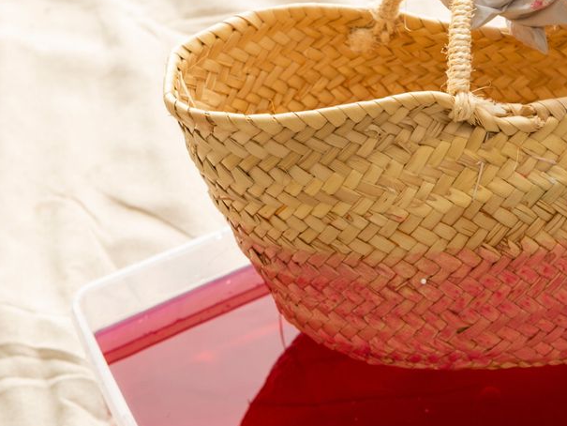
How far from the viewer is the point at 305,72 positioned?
99 cm

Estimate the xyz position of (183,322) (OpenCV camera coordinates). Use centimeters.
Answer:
(-8, 9, 108)

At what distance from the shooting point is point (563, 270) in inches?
33.8

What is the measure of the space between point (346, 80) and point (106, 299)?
27cm

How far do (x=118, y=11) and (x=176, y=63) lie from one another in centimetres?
62

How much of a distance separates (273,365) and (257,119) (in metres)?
0.33

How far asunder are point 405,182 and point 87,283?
0.48m

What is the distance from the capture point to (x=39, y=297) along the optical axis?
122 centimetres

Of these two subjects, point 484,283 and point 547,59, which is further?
point 547,59

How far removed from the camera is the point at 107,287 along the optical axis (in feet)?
3.53

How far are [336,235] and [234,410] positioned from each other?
245 mm

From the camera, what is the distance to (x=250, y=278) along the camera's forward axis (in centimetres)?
112

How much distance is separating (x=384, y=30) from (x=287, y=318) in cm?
23

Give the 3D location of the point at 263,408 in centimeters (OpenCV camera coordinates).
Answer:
(-2, 16, 101)

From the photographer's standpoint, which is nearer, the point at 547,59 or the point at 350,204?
the point at 350,204

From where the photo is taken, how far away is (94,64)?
1.44 metres

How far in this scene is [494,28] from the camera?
100 cm

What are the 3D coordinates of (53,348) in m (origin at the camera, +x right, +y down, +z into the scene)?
(-0.21, 0.12, 1.17)

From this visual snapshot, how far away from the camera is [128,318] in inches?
42.6

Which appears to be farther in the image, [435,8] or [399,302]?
[435,8]

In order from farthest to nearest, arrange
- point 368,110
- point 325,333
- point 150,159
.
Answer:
point 150,159, point 325,333, point 368,110

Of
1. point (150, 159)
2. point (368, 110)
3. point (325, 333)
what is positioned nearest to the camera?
point (368, 110)

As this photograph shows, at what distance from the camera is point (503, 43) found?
3.32ft
